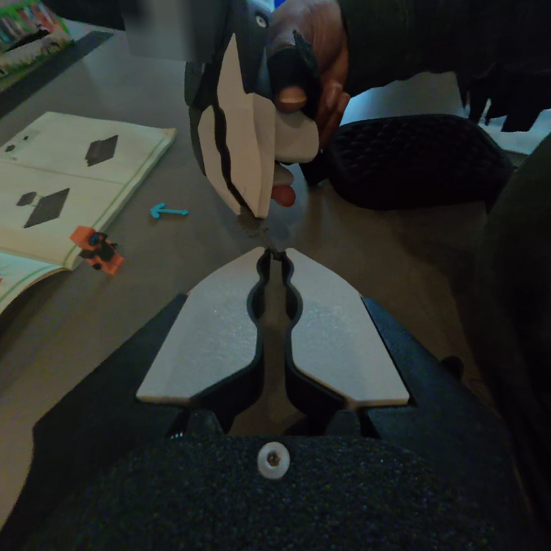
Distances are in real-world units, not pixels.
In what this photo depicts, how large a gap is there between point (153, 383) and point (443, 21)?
300mm

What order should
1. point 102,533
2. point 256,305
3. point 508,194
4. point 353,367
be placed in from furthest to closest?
1. point 508,194
2. point 256,305
3. point 353,367
4. point 102,533

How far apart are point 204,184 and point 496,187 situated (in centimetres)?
28.6

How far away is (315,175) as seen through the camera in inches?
10.79

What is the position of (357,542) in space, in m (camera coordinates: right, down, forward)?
(0.012, 0.039, 0.041)

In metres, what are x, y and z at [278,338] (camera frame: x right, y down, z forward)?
(0.002, 0.046, 0.199)

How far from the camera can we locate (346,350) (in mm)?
76

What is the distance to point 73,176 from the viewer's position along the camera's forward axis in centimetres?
28.3

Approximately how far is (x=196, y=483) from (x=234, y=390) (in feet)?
0.07

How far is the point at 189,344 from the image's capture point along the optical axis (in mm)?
77

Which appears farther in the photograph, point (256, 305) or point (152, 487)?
point (256, 305)

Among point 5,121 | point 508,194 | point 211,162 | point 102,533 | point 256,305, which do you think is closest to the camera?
point 102,533

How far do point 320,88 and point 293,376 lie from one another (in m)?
0.14

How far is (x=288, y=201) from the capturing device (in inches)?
7.13

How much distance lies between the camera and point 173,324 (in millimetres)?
83

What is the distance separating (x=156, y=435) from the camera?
0.187ft

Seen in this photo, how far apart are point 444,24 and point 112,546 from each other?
0.32 metres

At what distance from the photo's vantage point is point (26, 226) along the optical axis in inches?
9.68

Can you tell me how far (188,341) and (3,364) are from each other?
0.20 m

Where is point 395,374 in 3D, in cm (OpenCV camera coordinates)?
(3.0, 2.5, 6.9)

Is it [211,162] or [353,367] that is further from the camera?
[211,162]

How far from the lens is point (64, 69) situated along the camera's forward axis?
41.2 centimetres

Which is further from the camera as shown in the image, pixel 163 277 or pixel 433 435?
pixel 163 277
